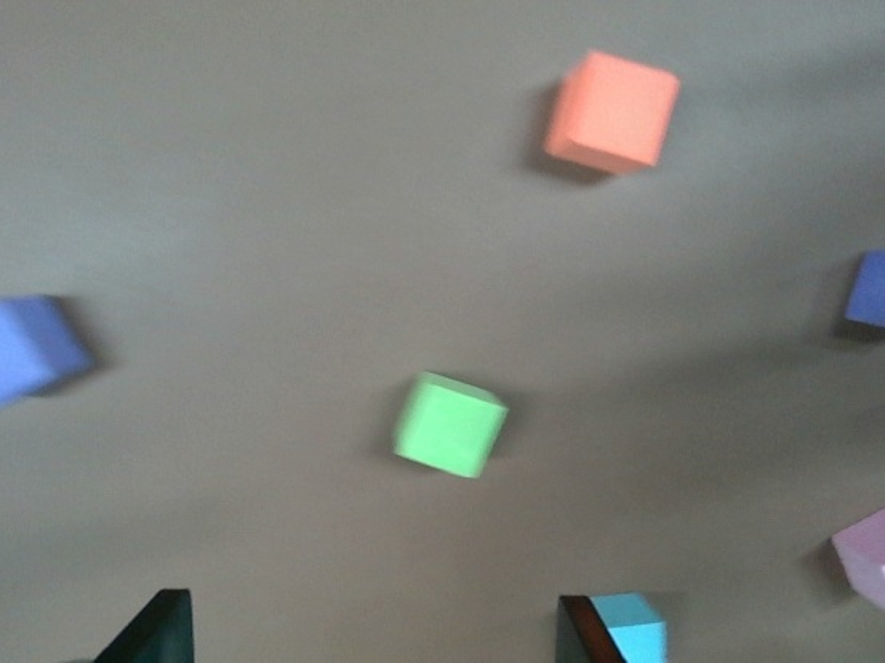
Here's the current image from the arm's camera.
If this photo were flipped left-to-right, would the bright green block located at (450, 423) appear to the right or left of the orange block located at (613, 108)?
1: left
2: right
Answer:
2: right
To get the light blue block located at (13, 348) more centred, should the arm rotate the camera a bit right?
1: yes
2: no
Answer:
2: no
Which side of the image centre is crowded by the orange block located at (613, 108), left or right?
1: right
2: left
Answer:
1: right
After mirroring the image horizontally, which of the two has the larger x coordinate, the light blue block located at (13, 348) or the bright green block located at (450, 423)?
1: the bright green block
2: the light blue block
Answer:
2: the light blue block
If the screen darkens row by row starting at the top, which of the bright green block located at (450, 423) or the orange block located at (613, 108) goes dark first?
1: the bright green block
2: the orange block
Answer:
2: the orange block
